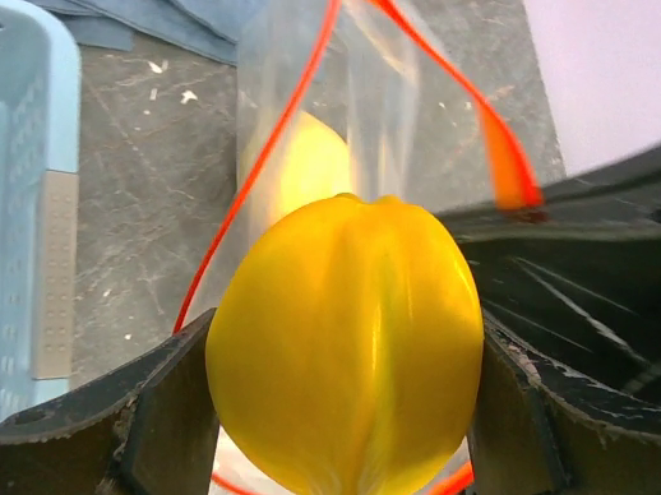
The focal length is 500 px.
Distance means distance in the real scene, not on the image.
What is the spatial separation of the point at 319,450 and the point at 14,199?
207mm

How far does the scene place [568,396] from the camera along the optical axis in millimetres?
81

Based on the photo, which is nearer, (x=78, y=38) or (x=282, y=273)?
(x=282, y=273)

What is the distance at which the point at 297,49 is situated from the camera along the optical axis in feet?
1.195

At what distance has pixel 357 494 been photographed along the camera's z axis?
0.310ft

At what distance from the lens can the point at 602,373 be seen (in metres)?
0.139

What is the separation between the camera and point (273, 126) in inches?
14.14

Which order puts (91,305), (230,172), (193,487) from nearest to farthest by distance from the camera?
(193,487)
(91,305)
(230,172)

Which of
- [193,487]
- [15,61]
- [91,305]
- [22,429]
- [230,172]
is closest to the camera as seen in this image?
[22,429]

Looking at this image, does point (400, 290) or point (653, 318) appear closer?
point (400, 290)

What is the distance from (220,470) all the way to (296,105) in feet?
0.826

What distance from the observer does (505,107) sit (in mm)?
568

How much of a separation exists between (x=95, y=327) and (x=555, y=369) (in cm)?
24.6

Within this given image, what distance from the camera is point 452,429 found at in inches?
4.03

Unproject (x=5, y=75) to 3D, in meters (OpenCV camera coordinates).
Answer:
(-0.148, -0.078, 0.232)

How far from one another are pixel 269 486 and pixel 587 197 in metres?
0.280

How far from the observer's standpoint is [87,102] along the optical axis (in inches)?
11.17

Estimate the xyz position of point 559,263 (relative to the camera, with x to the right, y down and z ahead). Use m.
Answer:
(0.062, 0.004, 0.133)

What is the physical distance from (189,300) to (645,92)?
0.586 m

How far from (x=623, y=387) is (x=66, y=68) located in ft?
0.741

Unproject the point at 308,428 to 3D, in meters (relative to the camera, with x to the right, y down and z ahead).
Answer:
(-0.004, 0.035, 0.096)

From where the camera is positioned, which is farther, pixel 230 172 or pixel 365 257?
pixel 230 172

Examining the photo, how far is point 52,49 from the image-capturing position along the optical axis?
0.651ft
